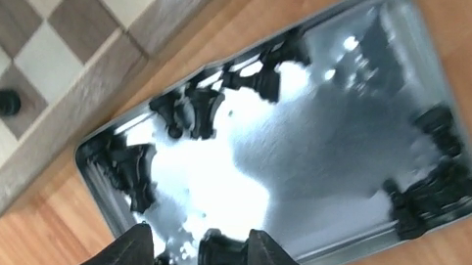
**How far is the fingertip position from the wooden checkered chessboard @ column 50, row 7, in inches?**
About 6 in from the wooden checkered chessboard @ column 50, row 7.

